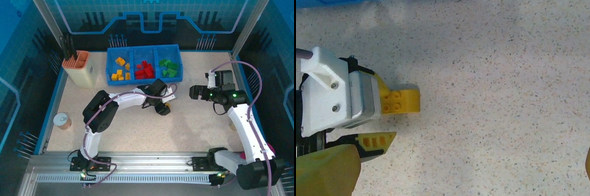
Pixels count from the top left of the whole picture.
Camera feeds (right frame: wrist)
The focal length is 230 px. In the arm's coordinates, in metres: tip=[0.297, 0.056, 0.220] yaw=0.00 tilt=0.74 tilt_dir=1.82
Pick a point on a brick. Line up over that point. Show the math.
Brick: pixel (400, 101)
Spot straight below the gripper: (508, 137)
Offset right in the image ≈ -0.142 m
Offset up in the image ≈ 0.049 m
Image right, in the arm's axes = (cos(yaw), sin(yaw)) = (cos(0.00), sin(0.00)) = (1.000, 0.000)
Image up, in the arm's axes = (-sin(yaw), cos(yaw)) = (0.000, 1.000)
Move = offset right × image right + offset up × image up = -0.142 × (1.000, 0.000) + 0.049 × (0.000, 1.000) = (-0.142, 0.049) m
Goal = tip + move = (0.297, 0.056) + (-0.142, 0.049) = (0.155, 0.105) m
Distance to move = √((-0.142)² + 0.049²) = 0.150 m
Already lined up (within 0.02 m)? 0.150 ≥ 0.02, so no
